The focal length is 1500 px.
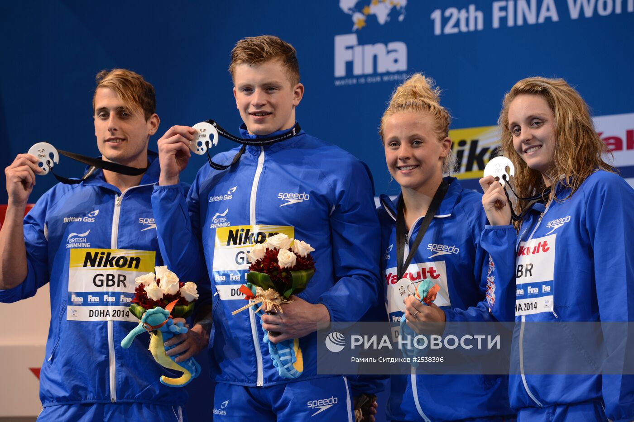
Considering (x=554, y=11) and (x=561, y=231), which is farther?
(x=554, y=11)

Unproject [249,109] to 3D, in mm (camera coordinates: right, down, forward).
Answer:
(-270, -404, 5961)

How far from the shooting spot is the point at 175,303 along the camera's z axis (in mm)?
5555

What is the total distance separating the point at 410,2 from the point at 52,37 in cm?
338

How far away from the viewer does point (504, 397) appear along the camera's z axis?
5566 mm

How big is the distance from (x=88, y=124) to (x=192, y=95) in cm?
105

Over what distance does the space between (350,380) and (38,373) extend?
2.08m

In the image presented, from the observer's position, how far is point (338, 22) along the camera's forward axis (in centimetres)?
1020

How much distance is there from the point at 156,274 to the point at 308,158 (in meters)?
0.81

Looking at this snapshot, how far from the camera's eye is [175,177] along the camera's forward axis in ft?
19.6

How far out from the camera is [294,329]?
17.2 ft

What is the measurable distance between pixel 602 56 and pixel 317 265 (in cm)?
353

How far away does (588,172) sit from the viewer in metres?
5.20

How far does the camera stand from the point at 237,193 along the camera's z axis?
19.2ft

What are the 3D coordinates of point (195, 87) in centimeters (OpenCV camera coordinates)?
(-90, -92, 1109)

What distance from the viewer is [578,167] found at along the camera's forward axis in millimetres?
5262

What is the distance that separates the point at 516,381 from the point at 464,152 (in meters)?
4.29

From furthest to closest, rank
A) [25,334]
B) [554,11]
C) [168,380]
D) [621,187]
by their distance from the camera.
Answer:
[554,11] > [25,334] > [168,380] > [621,187]

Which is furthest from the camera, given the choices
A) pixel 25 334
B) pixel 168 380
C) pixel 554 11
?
pixel 554 11

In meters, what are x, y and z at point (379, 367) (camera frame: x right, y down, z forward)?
(0.25, 0.63, 5.99)

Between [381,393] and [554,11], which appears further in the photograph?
[554,11]

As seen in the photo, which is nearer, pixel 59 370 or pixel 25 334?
pixel 59 370

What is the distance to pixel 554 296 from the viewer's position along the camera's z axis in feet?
16.3
